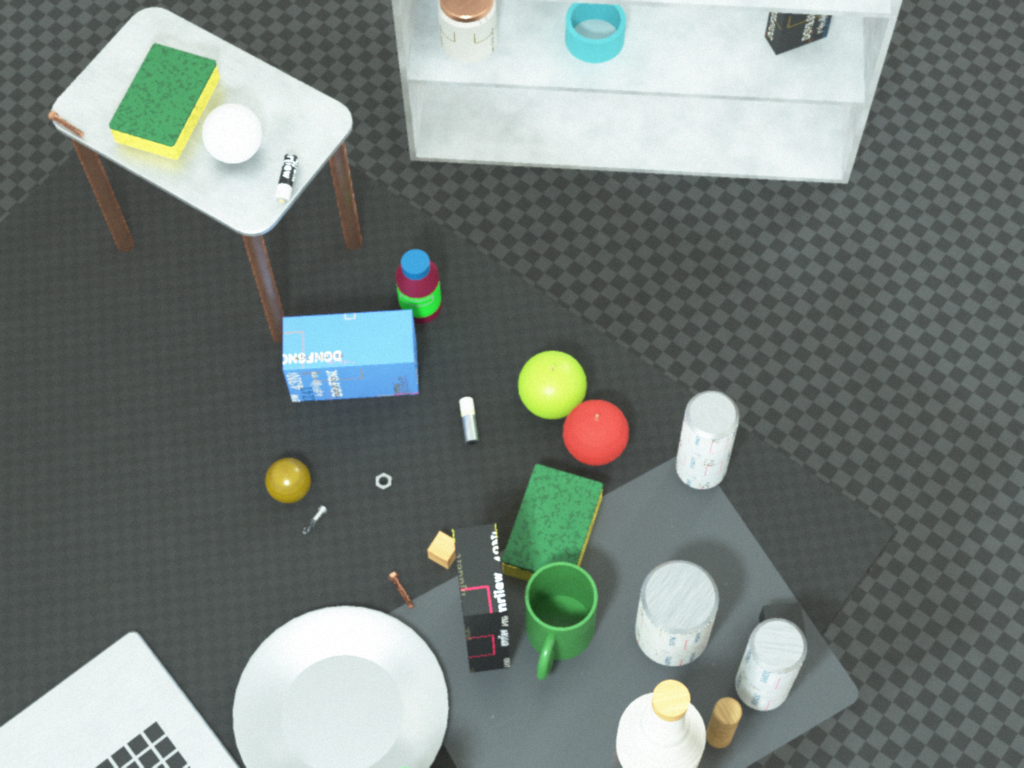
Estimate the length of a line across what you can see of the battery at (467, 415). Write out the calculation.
Actual size: about 5.1 cm
Opposite edges: (465, 398), (472, 444)
Apparent size = sqrt((472 - 465)^2 + (444 - 398)^2) = 47 px
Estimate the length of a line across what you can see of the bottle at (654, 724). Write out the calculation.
Actual size: about 7.2 cm
Opposite edges: (619, 724), (703, 724)
Apparent size = 703 - 619 = 84 px
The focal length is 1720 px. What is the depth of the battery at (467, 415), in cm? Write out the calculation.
Depth = focal length * actual size / apparent size = 1720 * 5.1 / 47 = 186.6 cm
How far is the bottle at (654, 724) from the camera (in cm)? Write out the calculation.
Depth = focal length * actual size / apparent size = 1720 * 7.2 / 84 = 147.4 cm
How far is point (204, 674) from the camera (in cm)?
171.0
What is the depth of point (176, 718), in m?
1.68
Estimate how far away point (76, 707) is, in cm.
168.5
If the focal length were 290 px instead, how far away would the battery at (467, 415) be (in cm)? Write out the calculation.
Depth = focal length * actual size / apparent size = 290 * 5.1 / 47 = 31.5 cm
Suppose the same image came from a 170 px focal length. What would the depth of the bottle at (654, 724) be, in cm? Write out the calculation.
Depth = focal length * actual size / apparent size = 170 * 7.2 / 84 = 14.6 cm
